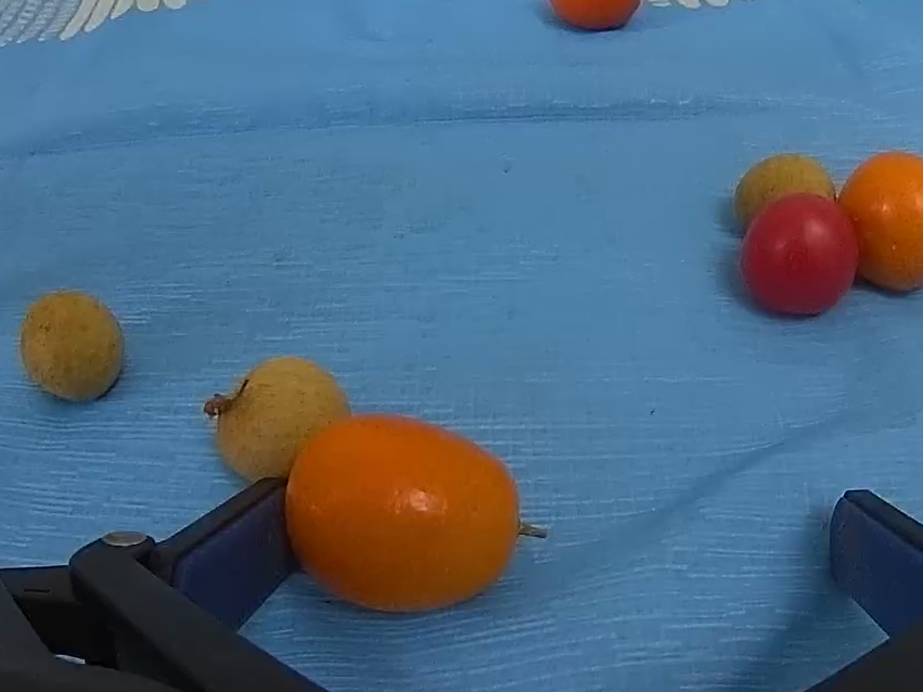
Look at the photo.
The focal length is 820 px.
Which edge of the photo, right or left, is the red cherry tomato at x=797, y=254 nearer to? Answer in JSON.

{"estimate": "right"}

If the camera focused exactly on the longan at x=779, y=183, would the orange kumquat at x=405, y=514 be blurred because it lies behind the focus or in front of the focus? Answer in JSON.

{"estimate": "in front of the focus"}

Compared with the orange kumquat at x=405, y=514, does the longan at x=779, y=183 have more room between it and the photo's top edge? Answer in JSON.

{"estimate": "no"}

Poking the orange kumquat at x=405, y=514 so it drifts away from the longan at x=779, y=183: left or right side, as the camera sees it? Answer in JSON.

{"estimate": "right"}

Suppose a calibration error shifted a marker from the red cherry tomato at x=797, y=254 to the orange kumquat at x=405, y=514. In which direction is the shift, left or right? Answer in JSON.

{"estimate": "left"}

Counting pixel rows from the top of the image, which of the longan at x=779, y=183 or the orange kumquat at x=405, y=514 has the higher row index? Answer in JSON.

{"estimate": "the orange kumquat"}

